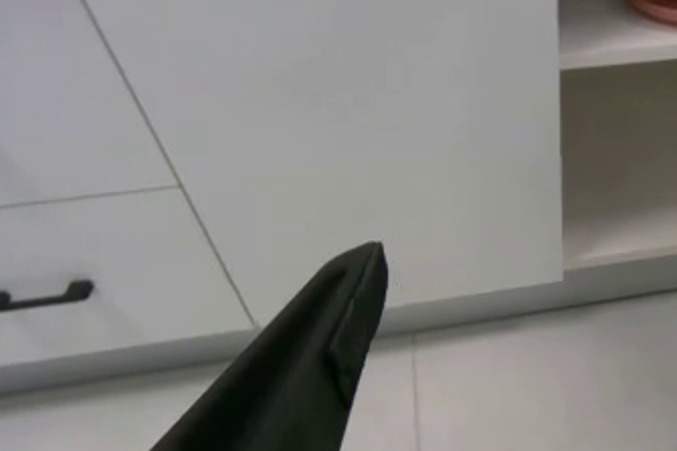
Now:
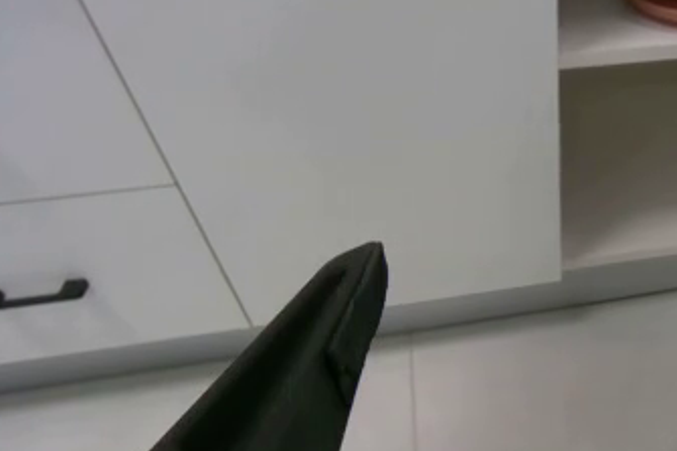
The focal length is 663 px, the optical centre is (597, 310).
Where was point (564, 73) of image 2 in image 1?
[566, 74]
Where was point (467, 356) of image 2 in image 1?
[470, 357]
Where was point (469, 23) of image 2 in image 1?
[471, 24]
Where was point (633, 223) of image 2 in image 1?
[635, 223]
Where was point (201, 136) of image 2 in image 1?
[204, 138]
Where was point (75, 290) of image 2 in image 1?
[81, 291]
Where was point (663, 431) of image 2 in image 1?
[666, 431]
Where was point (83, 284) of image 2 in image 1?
[89, 285]
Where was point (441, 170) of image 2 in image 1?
[443, 171]
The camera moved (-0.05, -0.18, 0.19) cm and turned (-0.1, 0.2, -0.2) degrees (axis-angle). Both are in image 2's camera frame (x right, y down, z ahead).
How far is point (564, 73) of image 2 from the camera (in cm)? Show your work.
Same point in image 1: (566, 74)
Lens distortion: small
With the camera's turn undone = (566, 74) rotated by (0.1, -0.2, 0.2) degrees = (564, 73)
Parallax in x = 564 - 564 = 0 px, too small to triangulate
Depth: about 110.6 cm
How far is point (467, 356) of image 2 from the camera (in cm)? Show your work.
Same point in image 1: (470, 357)
Lens distortion: small
With the camera's turn undone = (470, 357) rotated by (0.1, -0.2, 0.2) degrees = (467, 355)
Parallax in y = 355 - 356 = -1 px, too small to triangulate
Depth: about 87.6 cm
